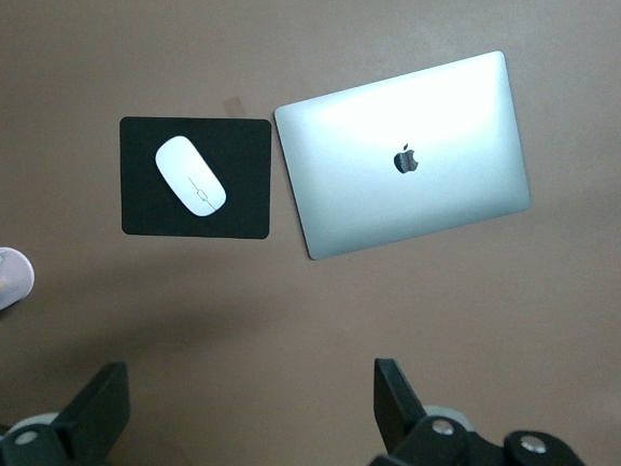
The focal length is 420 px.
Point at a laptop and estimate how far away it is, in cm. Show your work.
Location: (407, 156)
Opposite edges: (292, 185), (517, 129)
Apparent size = sqrt((517 - 292)**2 + (185 - 129)**2) = 232 px
Real size ~ 30.1 cm
Distance from the camera = focal length * real size / apparent size = 420 * 30.1 / 232 = 54.5 cm
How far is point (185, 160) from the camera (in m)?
0.546
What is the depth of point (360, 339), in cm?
58.8
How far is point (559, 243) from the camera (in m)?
0.559
